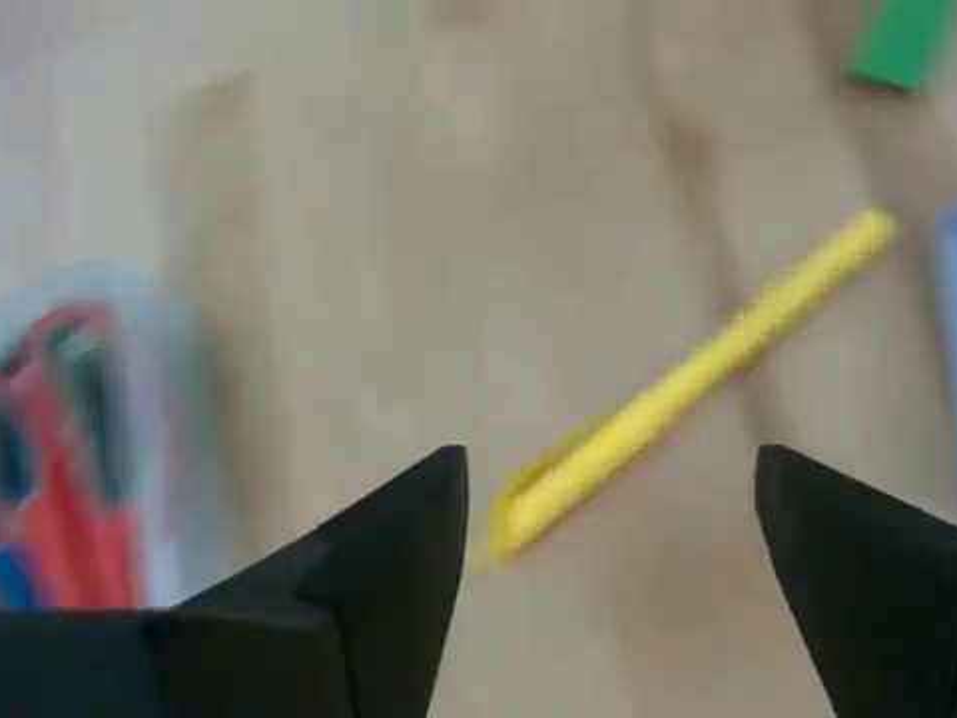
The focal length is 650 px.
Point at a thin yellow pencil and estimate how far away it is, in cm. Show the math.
Position in the image: (690, 379)
Edges: (475, 546), (886, 214)
Span in the image = √((886 − 475)² + (546 − 214)²) = 528 px
Actual span ≈ 14.3 cm
Distance from the camera = focal length × actual span / span in the image = 650 × 14.3 / 528 = 17.6 cm
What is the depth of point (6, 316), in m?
0.22
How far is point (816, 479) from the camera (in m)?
0.09
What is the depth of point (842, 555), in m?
0.08
